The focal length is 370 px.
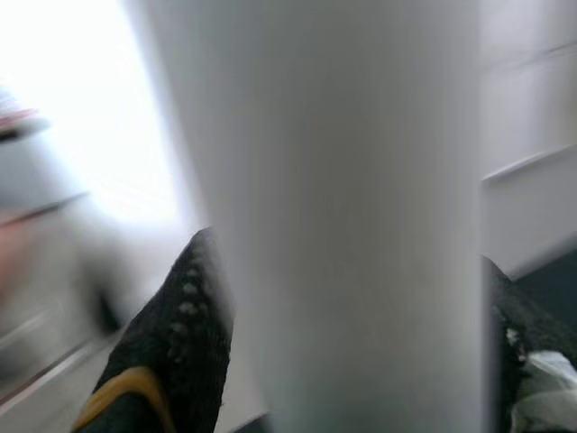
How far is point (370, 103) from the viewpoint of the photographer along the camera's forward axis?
66 millimetres

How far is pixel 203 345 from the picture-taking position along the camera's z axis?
63 millimetres

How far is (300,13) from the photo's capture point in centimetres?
6.5

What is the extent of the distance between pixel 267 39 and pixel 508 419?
78mm

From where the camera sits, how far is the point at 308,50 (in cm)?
6.6

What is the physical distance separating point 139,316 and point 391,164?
0.052 meters

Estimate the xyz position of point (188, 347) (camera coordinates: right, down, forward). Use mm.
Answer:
(-17, 22, 60)

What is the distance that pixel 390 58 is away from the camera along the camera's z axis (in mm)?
66

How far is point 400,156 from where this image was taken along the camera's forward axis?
2.67 inches

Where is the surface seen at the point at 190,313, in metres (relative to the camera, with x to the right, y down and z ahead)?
(-0.017, 0.017, 0.062)

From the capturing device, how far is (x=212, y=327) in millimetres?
66

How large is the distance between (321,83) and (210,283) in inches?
1.66

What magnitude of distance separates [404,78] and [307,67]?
0.018 meters

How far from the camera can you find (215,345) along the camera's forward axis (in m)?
0.066

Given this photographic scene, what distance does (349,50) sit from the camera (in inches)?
2.55

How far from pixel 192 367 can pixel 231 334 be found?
12mm

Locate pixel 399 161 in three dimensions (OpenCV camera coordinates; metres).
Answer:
(0.020, -0.009, 0.068)
